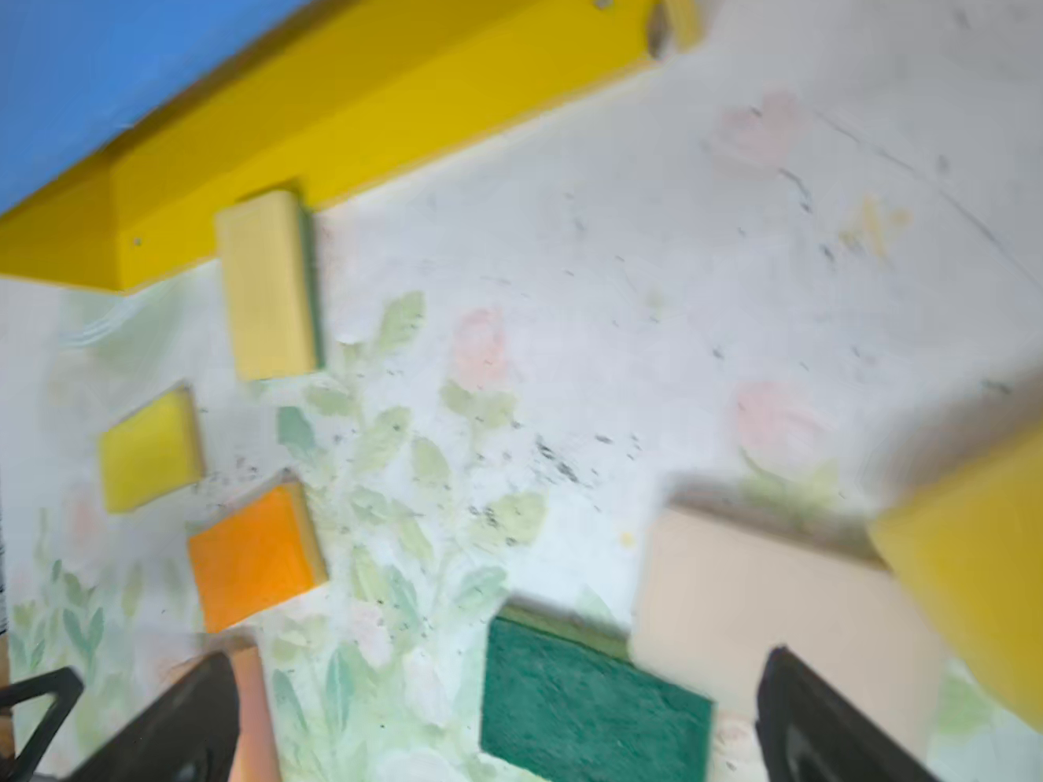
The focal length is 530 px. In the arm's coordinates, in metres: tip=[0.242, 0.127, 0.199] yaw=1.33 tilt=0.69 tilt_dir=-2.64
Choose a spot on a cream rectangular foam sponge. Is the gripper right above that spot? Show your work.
Cream rectangular foam sponge: at (739, 594)
Going straight down, the gripper lands at: (677, 493)
Error right in the image ≈ 0.030 m
Error up in the image ≈ -0.033 m
Image right, in the arm's axes = (cos(yaw), sin(yaw)) = (cos(1.33), sin(1.33)) = (0.238, 0.971)
Image up, in the arm's axes = (-sin(yaw), cos(yaw)) = (-0.971, 0.238)
Move = error right × image right + error up × image up = 0.030 × (0.238, 0.971) + (-0.033) × (-0.971, 0.238) = (0.039, 0.021) m
Target = tip + move = (0.242, 0.127) + (0.039, 0.021) = (0.281, 0.148) m
Distance to move = √(0.039² + 0.021²) = 0.044 m
Lined up (within 0.02 m)? 0.044 ≥ 0.02, so no
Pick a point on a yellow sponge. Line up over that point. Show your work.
Yellow sponge: at (152, 446)
Going straight down, the gripper lands at: (677, 493)
Error right in the image ≈ -0.412 m
Error up in the image ≈ 0.007 m
Image right, in the arm's axes = (cos(yaw), sin(yaw)) = (cos(1.33), sin(1.33)) = (0.238, 0.971)
Image up, in the arm's axes = (-sin(yaw), cos(yaw)) = (-0.971, 0.238)
Move = error right × image right + error up × image up = -0.412 × (0.238, 0.971) + 0.007 × (-0.971, 0.238) = (-0.105, -0.398) m
Target = tip + move = (0.242, 0.127) + (-0.105, -0.398) = (0.137, -0.271) m
Distance to move = √((-0.105)² + (-0.398)²) = 0.412 m
Already lined up (within 0.02 m)? 0.412 ≥ 0.02, so no
